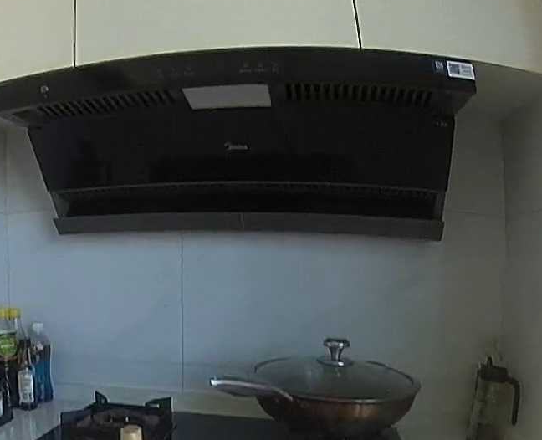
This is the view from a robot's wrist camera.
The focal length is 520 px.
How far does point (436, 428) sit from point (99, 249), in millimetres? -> 935 millimetres
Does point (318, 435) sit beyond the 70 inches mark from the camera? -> no
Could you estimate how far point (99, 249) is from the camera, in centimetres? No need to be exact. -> 124 centimetres
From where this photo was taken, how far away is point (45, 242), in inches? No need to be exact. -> 49 inches
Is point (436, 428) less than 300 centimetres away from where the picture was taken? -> yes
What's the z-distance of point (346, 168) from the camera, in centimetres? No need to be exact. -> 106 centimetres
